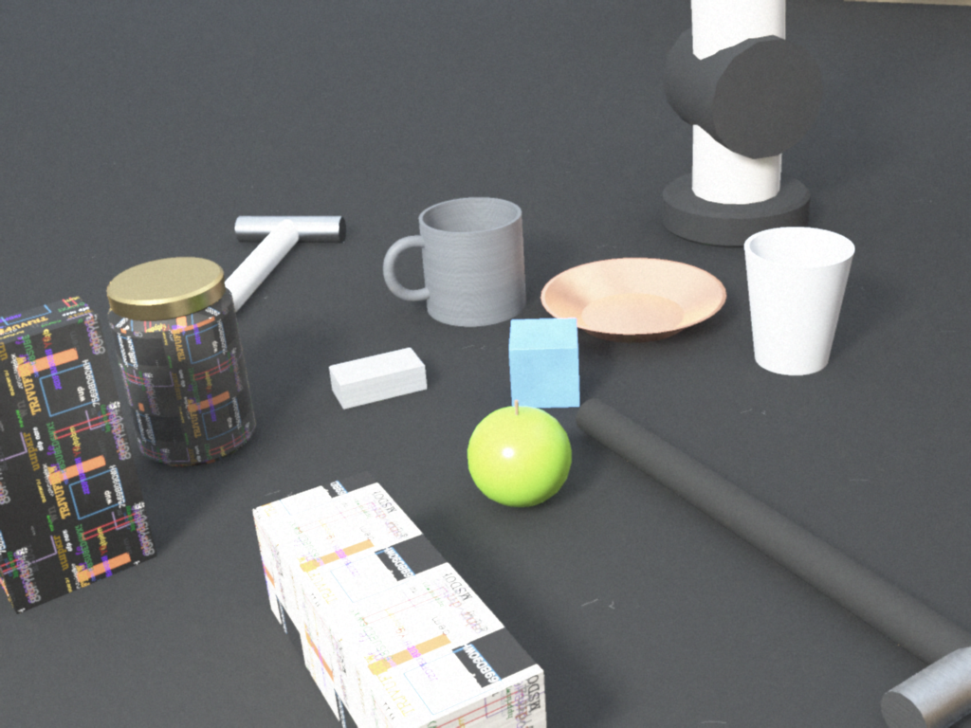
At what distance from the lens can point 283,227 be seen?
1.138 meters

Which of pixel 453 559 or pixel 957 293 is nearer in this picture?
pixel 453 559

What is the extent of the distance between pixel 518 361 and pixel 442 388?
3.19 inches

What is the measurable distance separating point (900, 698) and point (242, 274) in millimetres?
698

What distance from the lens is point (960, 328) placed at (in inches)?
35.73

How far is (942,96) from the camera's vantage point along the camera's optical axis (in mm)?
1497

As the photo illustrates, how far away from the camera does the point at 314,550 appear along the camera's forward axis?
0.582 metres

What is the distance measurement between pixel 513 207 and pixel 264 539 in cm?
45.6

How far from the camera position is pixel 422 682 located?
19.37 inches

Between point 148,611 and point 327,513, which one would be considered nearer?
point 327,513

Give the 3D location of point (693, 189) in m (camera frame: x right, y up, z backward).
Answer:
(0.207, 0.174, -1.129)

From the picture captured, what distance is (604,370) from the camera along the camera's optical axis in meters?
0.883

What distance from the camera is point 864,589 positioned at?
60.0 cm

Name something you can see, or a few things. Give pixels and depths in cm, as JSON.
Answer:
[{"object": "cup", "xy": [796, 296], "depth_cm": 81.8}, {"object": "mug", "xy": [467, 262], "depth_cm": 94.0}]

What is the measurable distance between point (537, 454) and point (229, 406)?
0.755ft

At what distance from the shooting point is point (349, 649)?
0.514 m

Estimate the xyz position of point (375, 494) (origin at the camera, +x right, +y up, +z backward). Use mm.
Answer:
(-61, -72, -624)

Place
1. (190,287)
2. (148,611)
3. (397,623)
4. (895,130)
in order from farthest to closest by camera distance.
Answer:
(895,130) → (190,287) → (148,611) → (397,623)
